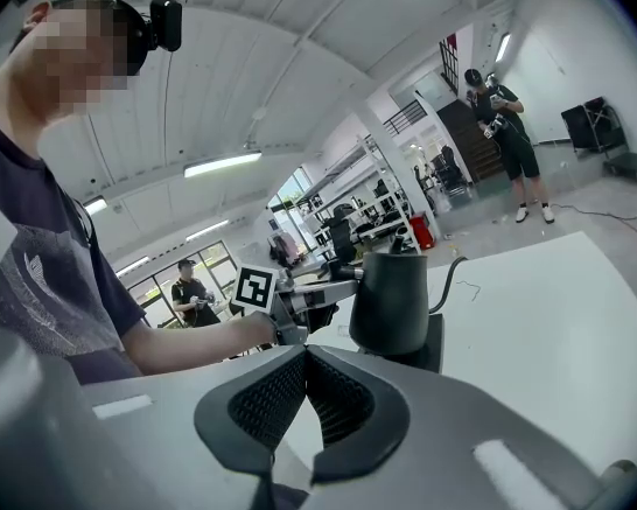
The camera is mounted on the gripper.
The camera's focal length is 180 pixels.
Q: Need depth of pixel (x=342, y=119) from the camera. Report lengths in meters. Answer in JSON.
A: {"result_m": 2.68}
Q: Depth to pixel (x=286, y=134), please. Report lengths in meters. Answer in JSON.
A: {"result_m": 2.74}
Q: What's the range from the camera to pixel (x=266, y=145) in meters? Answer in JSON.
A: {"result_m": 2.73}
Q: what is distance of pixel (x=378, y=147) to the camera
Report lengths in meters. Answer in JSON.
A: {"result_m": 2.56}
